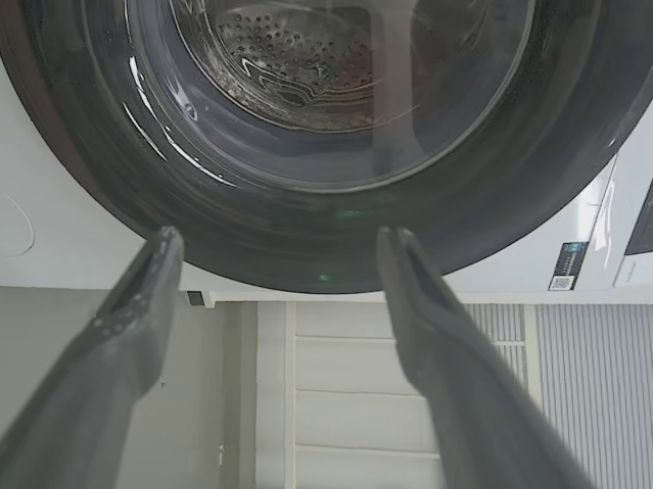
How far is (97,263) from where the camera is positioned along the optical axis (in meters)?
0.573

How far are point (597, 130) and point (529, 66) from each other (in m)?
0.070

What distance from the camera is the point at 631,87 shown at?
0.365m

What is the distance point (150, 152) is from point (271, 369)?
5.580 feet

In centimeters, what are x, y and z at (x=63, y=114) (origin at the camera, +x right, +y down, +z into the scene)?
(-22.3, -11.0, 40.3)

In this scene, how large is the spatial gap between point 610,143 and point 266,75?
0.296 m

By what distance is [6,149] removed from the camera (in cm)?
48.4

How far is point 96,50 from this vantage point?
15.15 inches

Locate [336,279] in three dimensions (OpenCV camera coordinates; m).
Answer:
(0.009, 0.033, 0.496)

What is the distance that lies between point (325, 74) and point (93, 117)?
0.695 feet

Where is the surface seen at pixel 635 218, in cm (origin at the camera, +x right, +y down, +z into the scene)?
(29.0, -2.5, 48.6)

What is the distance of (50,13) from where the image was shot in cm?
36.2

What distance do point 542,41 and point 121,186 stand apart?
0.369m

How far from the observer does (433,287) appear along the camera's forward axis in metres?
0.090

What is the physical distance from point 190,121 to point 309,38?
0.132m

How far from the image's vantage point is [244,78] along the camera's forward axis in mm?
463

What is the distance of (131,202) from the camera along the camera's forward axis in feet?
1.477

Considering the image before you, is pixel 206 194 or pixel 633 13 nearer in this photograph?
pixel 633 13

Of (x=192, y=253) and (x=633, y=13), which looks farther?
(x=192, y=253)

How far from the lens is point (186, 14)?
0.416 meters

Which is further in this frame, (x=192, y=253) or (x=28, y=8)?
(x=192, y=253)
